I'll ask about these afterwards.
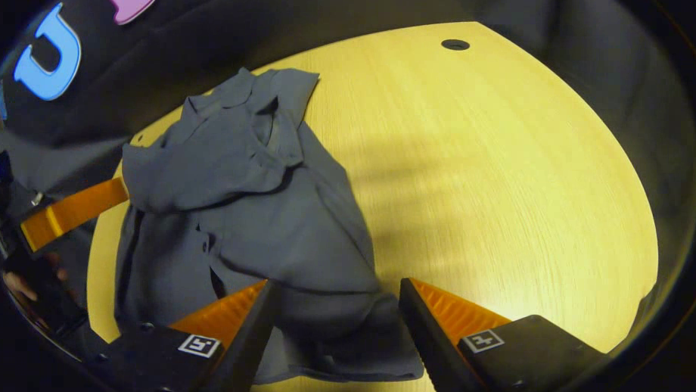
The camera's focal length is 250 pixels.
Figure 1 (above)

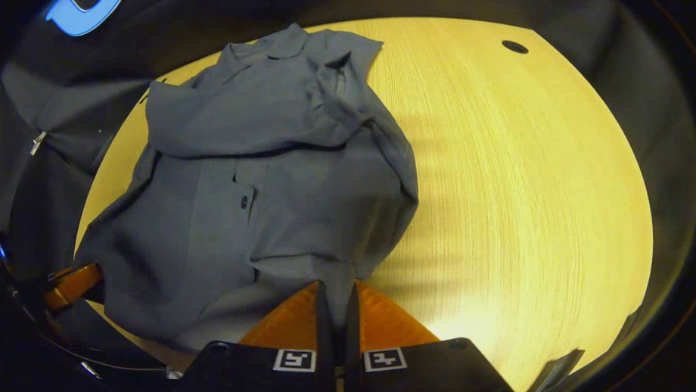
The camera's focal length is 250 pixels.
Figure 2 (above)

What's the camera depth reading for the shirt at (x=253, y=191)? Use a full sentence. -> From where the picture was taken, the shirt at (x=253, y=191) is about 24.3 centimeters away.
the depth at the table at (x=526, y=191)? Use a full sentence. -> The estimated depth of the table at (x=526, y=191) from the camera is 20.5 centimeters.
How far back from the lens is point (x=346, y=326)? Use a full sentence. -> From the viewpoint of this photo, point (x=346, y=326) is 9.4 centimeters away.
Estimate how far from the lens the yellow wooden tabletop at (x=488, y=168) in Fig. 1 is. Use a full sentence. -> Looking through the camera, the yellow wooden tabletop at (x=488, y=168) in Fig. 1 is about 22.7 centimeters away.
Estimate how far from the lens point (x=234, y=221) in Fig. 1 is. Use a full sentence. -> The picture puts point (x=234, y=221) in Fig. 1 at a depth of 27.4 centimeters.
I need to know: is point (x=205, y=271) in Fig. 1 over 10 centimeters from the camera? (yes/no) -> Yes
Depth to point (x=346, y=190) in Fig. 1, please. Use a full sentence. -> From where the picture was taken, point (x=346, y=190) in Fig. 1 is about 25.6 centimeters away.
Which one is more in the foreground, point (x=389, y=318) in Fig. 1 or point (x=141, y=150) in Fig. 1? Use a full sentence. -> Depth-wise, of point (x=389, y=318) in Fig. 1 and point (x=141, y=150) in Fig. 1, the nearer is point (x=389, y=318) in Fig. 1.
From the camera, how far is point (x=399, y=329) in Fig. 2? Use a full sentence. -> The camera is separated from point (x=399, y=329) in Fig. 2 by 9.0 centimeters.
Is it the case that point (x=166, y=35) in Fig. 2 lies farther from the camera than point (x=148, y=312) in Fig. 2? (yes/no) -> Yes
